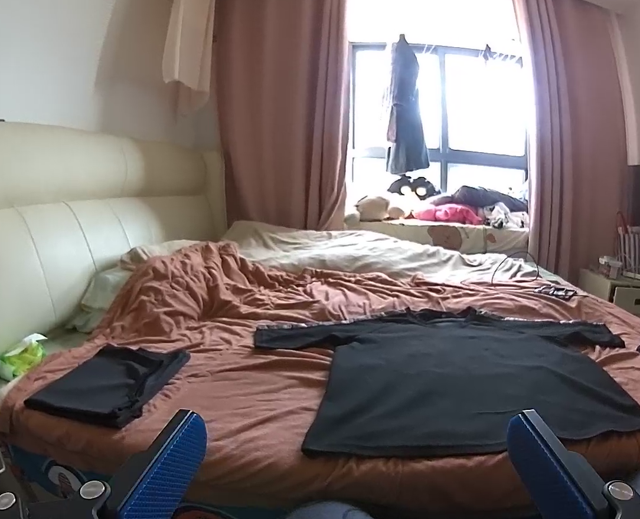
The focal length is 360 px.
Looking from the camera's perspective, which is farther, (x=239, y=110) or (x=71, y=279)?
(x=239, y=110)

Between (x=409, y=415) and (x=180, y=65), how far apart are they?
1.71 metres

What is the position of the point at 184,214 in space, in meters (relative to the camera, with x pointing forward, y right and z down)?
(1.708, -0.669, -0.231)

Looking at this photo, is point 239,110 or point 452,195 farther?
point 452,195

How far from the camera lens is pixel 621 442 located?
32.3cm

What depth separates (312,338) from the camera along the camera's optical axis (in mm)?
797

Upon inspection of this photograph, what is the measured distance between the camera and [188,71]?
1.54m

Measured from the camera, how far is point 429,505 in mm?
334

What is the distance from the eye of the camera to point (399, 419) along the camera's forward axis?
46.5 cm

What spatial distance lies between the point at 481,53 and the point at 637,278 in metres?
1.88

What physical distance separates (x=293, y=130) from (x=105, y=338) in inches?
58.35

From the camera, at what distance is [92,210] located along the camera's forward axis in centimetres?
102.1

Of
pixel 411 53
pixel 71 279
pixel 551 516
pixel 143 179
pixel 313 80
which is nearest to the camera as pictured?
pixel 551 516

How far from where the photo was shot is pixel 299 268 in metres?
1.43

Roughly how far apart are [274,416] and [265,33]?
2009mm

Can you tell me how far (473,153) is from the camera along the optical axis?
2391mm

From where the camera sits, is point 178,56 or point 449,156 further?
point 449,156

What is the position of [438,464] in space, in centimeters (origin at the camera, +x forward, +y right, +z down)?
(35.5, 13.4, 23.5)

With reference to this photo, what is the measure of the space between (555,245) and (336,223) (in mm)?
1285

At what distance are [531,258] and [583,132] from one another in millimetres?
865

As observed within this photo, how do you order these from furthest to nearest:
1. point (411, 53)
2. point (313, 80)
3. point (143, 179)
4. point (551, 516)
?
point (411, 53) → point (313, 80) → point (143, 179) → point (551, 516)

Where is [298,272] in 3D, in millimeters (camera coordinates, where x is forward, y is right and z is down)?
(1413, -84, 49)

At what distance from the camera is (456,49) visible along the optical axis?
2.24 m
